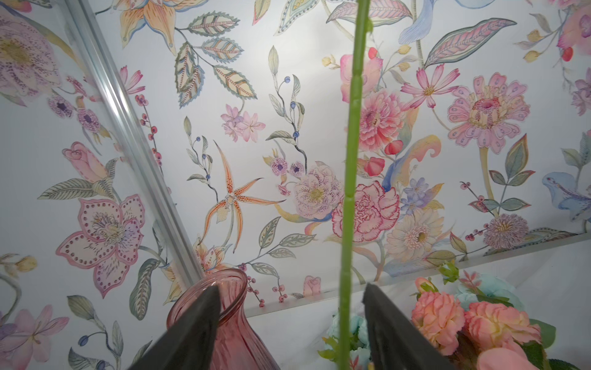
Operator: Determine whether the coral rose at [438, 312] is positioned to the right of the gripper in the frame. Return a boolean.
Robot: True
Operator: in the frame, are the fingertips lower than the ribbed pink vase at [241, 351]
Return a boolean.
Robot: False
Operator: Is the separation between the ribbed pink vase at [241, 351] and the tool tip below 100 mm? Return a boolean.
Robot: False
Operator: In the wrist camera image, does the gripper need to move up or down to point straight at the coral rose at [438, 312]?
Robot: down
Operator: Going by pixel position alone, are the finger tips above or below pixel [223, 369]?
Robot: Above
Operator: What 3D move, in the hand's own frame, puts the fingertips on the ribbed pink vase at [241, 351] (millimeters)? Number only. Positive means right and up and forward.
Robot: (-64, -203, 77)
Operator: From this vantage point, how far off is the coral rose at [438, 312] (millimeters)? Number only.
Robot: 247
